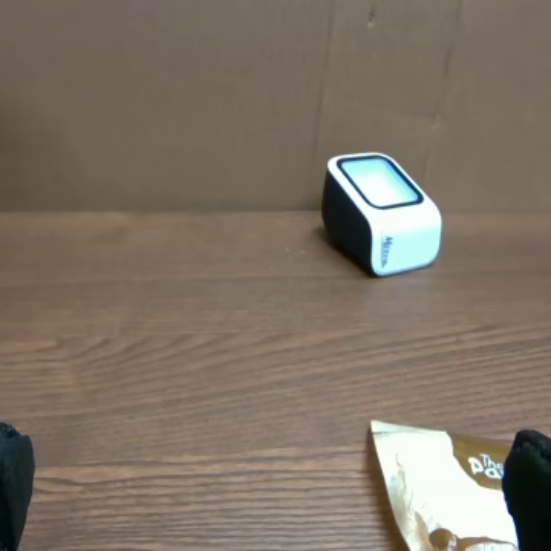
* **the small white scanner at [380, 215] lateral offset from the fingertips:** 111 mm right.
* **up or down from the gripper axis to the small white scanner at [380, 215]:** Down.
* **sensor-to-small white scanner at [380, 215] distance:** 476 mm.
